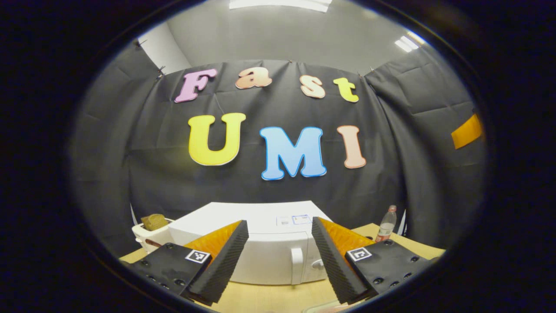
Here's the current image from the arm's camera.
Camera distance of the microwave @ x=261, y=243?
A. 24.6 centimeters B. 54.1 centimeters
A
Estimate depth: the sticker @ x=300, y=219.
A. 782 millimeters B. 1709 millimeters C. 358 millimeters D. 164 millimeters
C
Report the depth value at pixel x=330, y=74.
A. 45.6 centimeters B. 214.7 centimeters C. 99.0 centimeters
C
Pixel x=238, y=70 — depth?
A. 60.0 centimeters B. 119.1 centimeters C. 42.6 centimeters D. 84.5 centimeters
D
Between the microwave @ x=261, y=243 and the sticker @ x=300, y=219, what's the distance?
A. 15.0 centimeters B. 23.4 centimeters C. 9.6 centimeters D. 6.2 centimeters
A
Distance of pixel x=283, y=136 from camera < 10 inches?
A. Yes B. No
B
